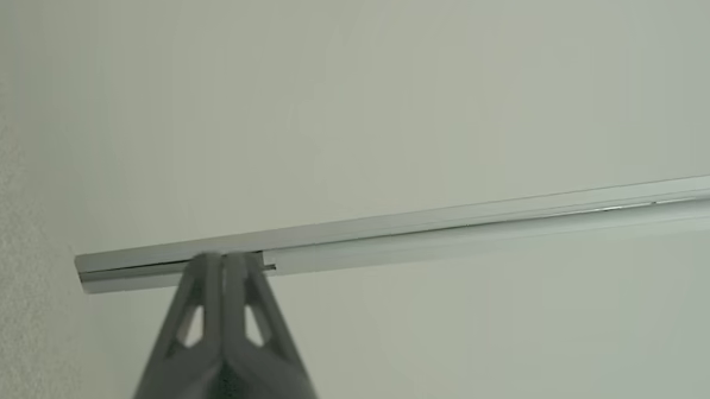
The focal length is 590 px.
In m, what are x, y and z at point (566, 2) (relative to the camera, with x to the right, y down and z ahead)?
(0.218, -0.207, 0.679)

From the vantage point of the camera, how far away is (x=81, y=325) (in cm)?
38.2

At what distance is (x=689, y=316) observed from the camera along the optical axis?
85.9cm

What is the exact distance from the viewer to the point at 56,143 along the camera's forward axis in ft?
2.136

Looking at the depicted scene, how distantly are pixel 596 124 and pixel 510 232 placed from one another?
15.7 centimetres

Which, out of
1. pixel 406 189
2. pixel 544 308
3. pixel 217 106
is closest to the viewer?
pixel 217 106

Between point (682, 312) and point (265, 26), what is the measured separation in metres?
0.660

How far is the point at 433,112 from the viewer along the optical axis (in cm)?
70.5

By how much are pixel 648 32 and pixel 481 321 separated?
0.392m

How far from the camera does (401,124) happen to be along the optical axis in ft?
2.316

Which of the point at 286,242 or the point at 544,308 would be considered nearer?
the point at 286,242

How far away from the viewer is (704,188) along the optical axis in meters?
0.793

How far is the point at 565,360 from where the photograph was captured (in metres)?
0.868

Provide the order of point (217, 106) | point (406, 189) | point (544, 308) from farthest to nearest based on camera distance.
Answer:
point (544, 308) → point (406, 189) → point (217, 106)

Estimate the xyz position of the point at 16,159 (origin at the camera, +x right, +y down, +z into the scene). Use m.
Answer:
(-0.205, -0.026, 0.329)

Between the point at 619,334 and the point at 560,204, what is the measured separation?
0.723ft

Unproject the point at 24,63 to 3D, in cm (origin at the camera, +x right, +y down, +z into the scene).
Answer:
(-36.7, -15.6, 60.9)

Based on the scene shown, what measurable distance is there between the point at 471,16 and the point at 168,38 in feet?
1.072

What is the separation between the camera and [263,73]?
0.659 meters

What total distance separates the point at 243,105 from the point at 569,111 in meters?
0.370

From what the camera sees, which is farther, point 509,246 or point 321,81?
point 509,246

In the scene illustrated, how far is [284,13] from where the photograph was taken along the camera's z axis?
0.638m

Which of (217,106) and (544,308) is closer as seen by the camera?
(217,106)
